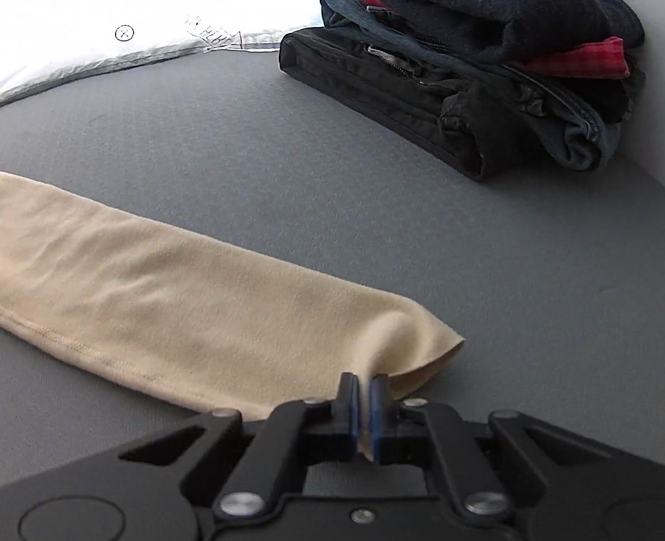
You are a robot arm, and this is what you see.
What's the range from the camera to pixel x=303, y=513? Tell me briefly.
=> 5 cm, roughly.
What's the range from the camera to pixel x=275, y=257? Tell me briefly.
=> 23 cm, roughly.
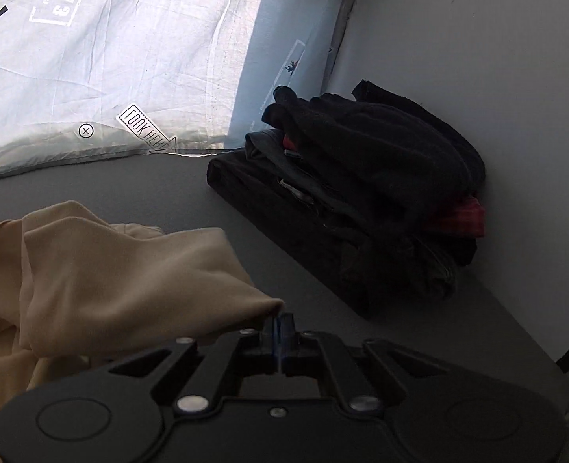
What's the range from the camera to pixel x=413, y=238? Tell me briefly.
=> 31 cm, roughly.
What's the range from the camera to pixel x=421, y=322? Tell me briefly.
=> 30 cm, roughly.
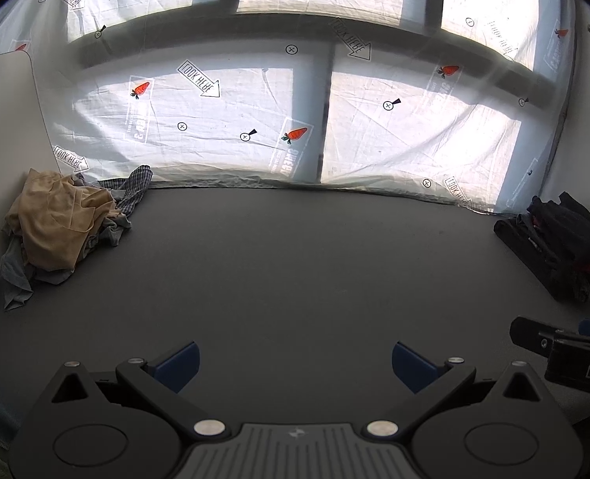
What's the range from the camera to pixel x=421, y=147? Tell me briefly.
=> 79 cm, roughly.
What's the range from the camera to pixel x=478, y=94? Tell me briefly.
=> 66 cm, roughly.
